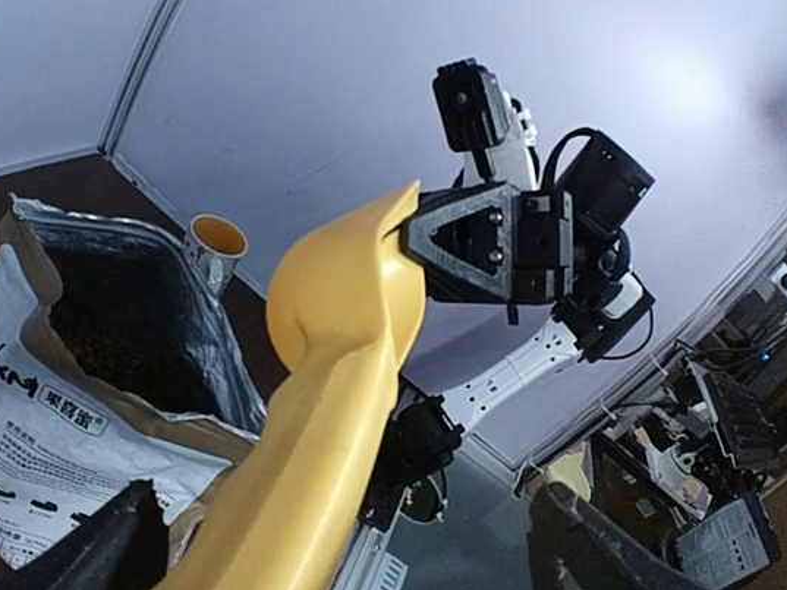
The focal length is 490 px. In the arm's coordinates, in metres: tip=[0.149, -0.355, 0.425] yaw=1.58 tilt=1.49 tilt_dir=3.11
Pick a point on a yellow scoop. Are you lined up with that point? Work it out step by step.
Yellow scoop: pixel (312, 448)
Where the gripper would land if lowered vertically: (349, 514)
Gap right in the picture ~ -0.012 m
Gap up in the picture ~ 0.009 m
Picture right, in the arm's axes = (cos(yaw), sin(yaw)) = (cos(1.58), sin(1.58)) = (-0.009, 1.000)
Picture up, in the arm's axes = (-sin(yaw), cos(yaw)) = (-1.000, -0.009)
Move = gap right * picture right + gap up * picture up = -0.012 * (-0.009, 1.000) + 0.009 * (-1.000, -0.009) = (-0.009, -0.012) m
New position = tip + move = (0.149, -0.355) + (-0.009, -0.012) = (0.140, -0.367) m
Distance to move = sqrt((-0.009)**2 + (-0.012)**2) = 0.015 m
Lined up (within 0.02 m)? 0.015 < 0.02, so yes
